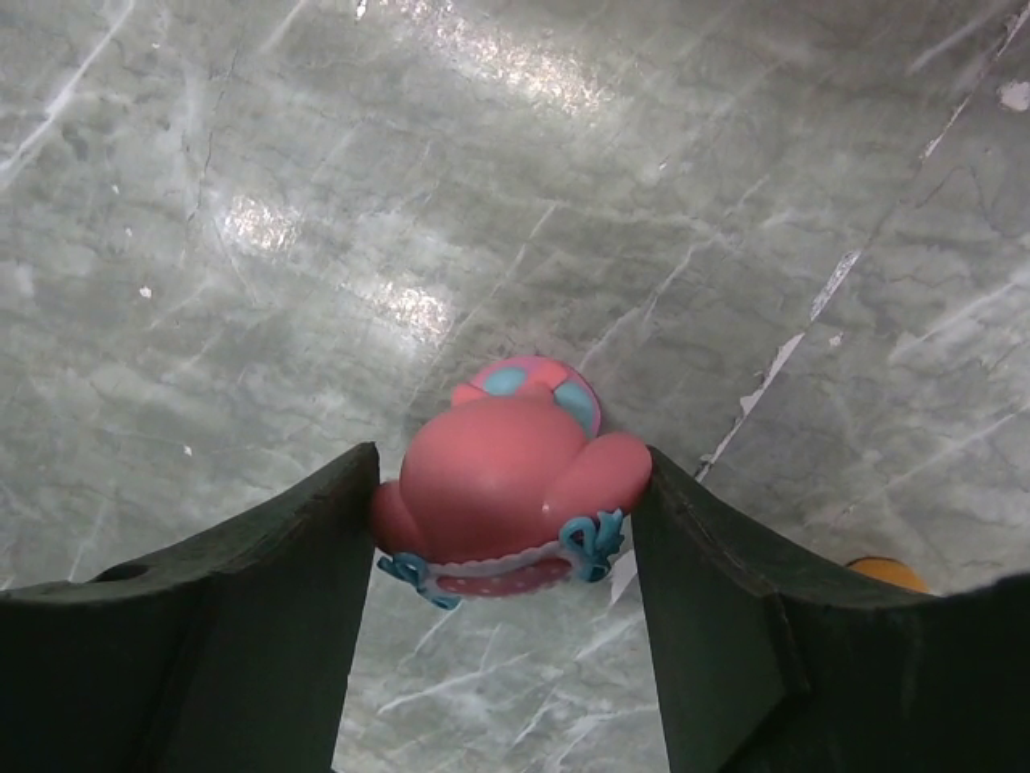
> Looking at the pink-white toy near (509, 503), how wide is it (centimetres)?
Roughly 4.3 cm.
